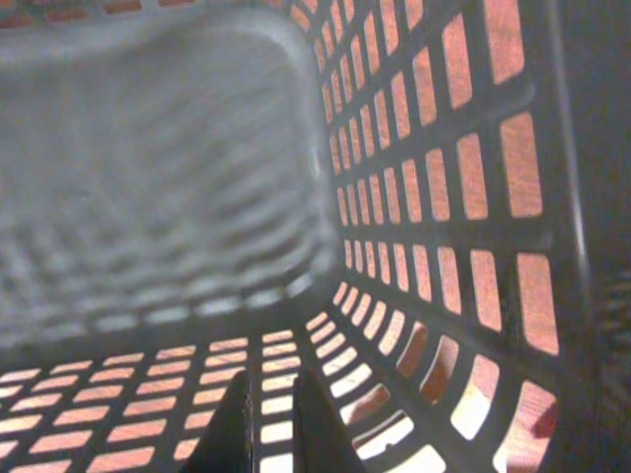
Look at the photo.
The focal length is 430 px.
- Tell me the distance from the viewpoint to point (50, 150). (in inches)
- About 11.5 in.
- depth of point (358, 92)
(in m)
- About 0.227 m.
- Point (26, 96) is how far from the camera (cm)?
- About 28.8 cm.
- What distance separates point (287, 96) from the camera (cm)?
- About 31.0 cm.
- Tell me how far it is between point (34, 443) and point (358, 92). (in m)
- About 0.235 m.
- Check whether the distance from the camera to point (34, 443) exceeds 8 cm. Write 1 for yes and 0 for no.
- 1
